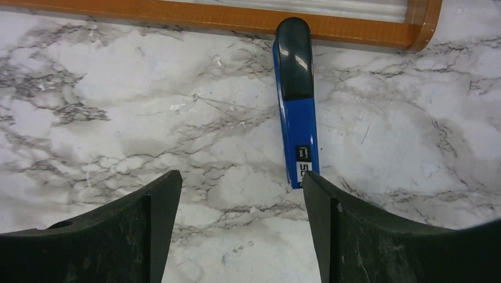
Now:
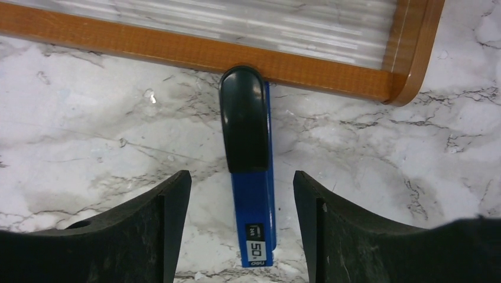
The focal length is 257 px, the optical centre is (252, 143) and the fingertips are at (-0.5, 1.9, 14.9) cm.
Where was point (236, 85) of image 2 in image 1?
[287, 31]
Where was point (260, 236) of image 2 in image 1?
[307, 157]
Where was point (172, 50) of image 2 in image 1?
[237, 18]
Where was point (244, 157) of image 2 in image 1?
[295, 86]
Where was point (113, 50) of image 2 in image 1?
[194, 22]
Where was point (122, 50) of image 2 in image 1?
[201, 21]
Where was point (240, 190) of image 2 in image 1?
[290, 115]
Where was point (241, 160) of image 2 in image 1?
[292, 89]
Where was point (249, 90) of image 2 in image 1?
[298, 35]
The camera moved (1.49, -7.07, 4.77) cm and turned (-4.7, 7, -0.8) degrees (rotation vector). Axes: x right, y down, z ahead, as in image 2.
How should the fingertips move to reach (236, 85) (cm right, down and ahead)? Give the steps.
Match in image 1: (287, 31)
Lens distortion: small
Without the rotation = (287, 31) rotated by (4.7, -7, 0.8) degrees = (258, 6)
Parallax in y = 6 - 85 = -79 px
Pixels from centre = 6 - 143 = -137 px
Depth = (focal length * move down - pixels from centre * move ahead) / parallax = (257 * (-7.07) - (-137) * 4.77) / (-79) = (-1816.99 - (-653.49)) / (-79) = -1163.5 / (-79) = 14.7 cm
Right of the camera = (x - centre x) * depth / focal length = (236 - 252) * 14.7 / 257 = -0.9 cm
Down from the camera = (y - centre y) * depth / focal length = (85 - 143) * 14.7 / 257 = -3.3 cm
Offset = (right, down, depth) - fingertips = (-0.9, -3.3, 14.7) - (-0.5, 1.9, 14.9) = (-0.4, -5.2, -0.2) cm
Would the fingertips close on that exact spot? no
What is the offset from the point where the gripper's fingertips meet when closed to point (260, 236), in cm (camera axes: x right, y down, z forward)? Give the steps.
Match in image 1: (307, 157)
Lens distortion: small
Without the rotation = (307, 157) rotated by (4.7, -7, 0.8) degrees = (275, 136)
Parallax in y = 136 - 236 = -100 px
Pixels from centre = 136 - 143 = -7 px
Depth = (focal length * move down - pixels from centre * move ahead) / parallax = (257 * (-7.07) - (-7) * 4.77) / (-100) = (-1816.99 - (-33.39)) / (-100) = -1783.6 / (-100) = 17.8 cm
Right of the camera = (x - centre x) * depth / focal length = (260 - 252) * 17.8 / 257 = 0.6 cm
Down from the camera = (y - centre y) * depth / focal length = (236 - 143) * 17.8 / 257 = 6.4 cm
Offset = (right, down, depth) - fingertips = (0.6, 6.4, 17.8) - (-0.5, 1.9, 14.9) = (1.1, 4.5, 2.9) cm
Would the fingertips close on that exact spot? no
